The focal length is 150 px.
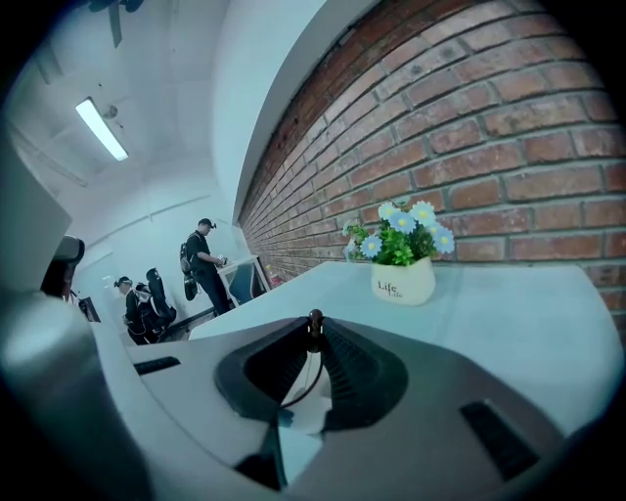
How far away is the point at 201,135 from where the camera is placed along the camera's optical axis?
72.36 inches

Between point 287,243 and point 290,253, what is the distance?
8.1 cm

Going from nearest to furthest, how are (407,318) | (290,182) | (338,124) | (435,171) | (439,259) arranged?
(407,318) → (435,171) → (439,259) → (338,124) → (290,182)

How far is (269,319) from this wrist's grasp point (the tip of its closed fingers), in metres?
0.304

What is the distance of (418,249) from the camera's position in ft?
0.688

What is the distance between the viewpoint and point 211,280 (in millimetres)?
1852

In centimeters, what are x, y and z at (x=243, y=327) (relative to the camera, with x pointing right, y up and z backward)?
(-18.9, -21.2, -34.6)

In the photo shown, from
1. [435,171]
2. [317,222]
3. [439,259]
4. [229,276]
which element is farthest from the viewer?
[229,276]

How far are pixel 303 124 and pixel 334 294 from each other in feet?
2.040

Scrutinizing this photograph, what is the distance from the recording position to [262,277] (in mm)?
2163

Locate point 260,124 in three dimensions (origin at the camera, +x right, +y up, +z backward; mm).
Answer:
(-229, 538, -508)

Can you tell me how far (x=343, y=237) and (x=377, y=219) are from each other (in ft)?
0.527

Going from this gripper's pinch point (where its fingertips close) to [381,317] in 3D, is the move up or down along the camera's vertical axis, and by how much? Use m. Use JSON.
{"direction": "down", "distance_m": 0.072}

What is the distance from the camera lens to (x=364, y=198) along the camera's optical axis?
411mm

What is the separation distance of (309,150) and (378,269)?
0.512 meters

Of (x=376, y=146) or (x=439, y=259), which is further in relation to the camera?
(x=376, y=146)

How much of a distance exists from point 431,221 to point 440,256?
0.199 m

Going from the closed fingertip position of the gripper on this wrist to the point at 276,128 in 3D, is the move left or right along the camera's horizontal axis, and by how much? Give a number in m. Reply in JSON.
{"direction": "left", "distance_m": 0.183}

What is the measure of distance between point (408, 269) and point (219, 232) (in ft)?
10.097

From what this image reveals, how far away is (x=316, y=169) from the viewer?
0.527 m

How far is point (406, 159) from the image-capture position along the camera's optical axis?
0.905ft

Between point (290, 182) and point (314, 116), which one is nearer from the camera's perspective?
point (314, 116)

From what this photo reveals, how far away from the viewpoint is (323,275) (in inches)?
21.11

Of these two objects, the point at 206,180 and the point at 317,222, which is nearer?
the point at 317,222

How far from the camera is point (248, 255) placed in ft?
8.526

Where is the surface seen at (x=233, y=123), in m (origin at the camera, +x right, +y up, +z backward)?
(-0.520, 0.809, -0.714)

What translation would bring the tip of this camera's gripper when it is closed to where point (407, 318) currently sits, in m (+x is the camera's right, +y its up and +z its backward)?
(0.165, -0.065, -0.103)
